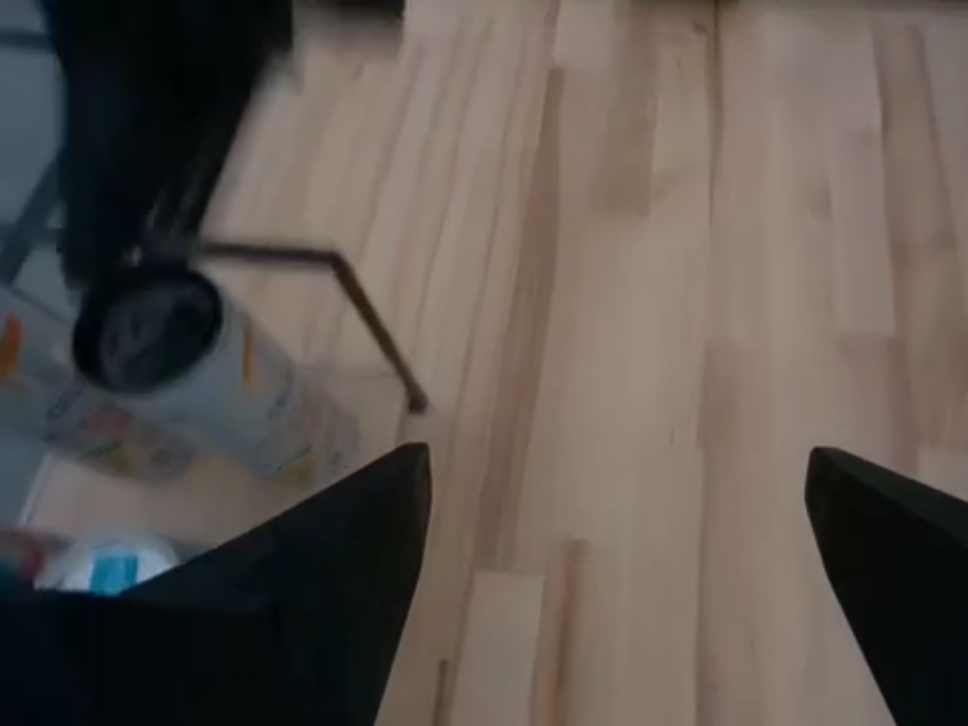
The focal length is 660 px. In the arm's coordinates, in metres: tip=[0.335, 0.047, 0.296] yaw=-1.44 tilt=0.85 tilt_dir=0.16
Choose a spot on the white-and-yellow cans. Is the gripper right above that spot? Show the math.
White-and-yellow cans: at (192, 353)
Going straight down, the gripper lands at: (614, 652)
Error right in the image ≈ -0.153 m
Error up in the image ≈ 0.082 m
Image right, in the arm's axes = (cos(yaw), sin(yaw)) = (cos(-1.44), sin(-1.44)) = (0.130, -0.991)
Image up, in the arm's axes = (-sin(yaw), cos(yaw)) = (0.991, 0.130)
Move = error right × image right + error up × image up = -0.153 × (0.130, -0.991) + 0.082 × (0.991, 0.130) = (0.061, 0.162) m
New position = tip + move = (0.335, 0.047) + (0.061, 0.162) = (0.396, 0.209) m
Distance to move = √(0.061² + 0.162²) = 0.173 m
Lined up (within 0.02 m)? 0.173 ≥ 0.02, so no
